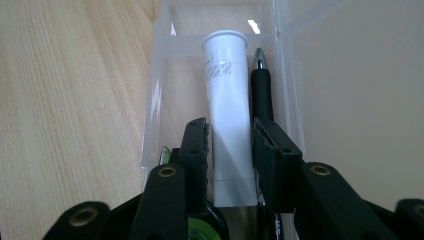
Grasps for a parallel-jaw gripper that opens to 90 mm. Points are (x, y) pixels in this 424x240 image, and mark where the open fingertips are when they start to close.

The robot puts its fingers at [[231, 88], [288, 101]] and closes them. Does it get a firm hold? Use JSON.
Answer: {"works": true}

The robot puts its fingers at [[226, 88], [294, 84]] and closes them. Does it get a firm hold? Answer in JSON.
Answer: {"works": true}

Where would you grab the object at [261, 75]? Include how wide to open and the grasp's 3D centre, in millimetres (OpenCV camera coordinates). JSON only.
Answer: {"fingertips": [[233, 81], [285, 79]], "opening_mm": 32, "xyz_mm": [29, -24, 133]}

